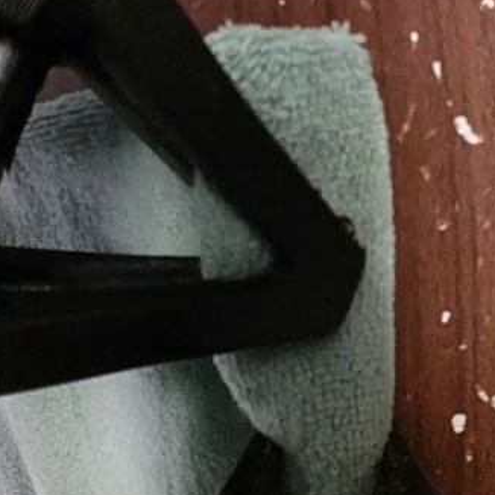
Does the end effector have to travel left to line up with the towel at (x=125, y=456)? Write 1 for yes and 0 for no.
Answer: 1
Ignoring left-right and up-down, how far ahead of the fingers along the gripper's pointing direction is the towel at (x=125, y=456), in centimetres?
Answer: approximately 0.8 centimetres
